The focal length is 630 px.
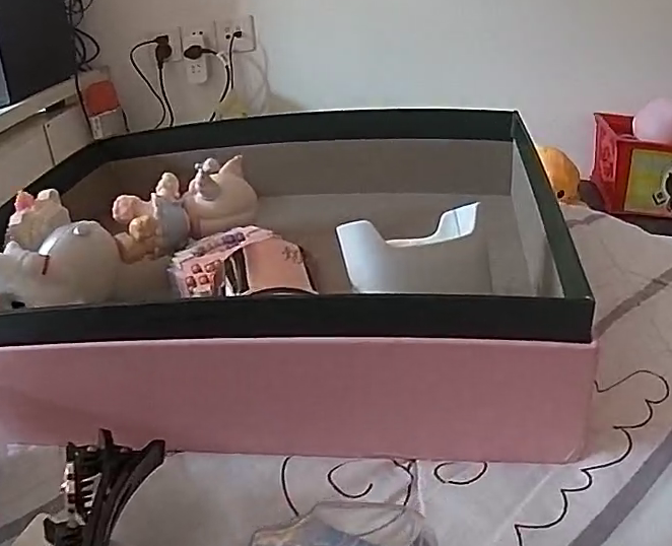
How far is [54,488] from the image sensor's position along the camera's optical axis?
0.195m

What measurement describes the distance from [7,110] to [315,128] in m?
0.938

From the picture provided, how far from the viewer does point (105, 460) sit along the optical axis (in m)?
0.165

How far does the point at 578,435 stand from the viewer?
0.586ft

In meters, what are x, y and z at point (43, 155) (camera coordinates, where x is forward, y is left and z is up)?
(1.175, 0.590, 0.269)

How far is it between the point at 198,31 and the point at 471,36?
0.588 metres

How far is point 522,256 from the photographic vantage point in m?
0.308

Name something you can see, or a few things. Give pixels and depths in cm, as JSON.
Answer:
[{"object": "pink box", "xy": [283, 380], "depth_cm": 18.6}]

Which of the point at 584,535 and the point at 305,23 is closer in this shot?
the point at 584,535

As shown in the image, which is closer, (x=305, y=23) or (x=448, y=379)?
(x=448, y=379)

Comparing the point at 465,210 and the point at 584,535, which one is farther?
the point at 465,210

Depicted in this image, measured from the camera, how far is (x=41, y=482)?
19.8 cm

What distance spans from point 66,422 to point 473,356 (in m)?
0.144

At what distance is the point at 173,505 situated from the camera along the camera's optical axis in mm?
184

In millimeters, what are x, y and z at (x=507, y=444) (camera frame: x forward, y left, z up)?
(184, -53, -52)

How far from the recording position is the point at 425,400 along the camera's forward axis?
18.1 centimetres

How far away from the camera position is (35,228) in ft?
0.986

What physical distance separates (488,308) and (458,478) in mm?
56
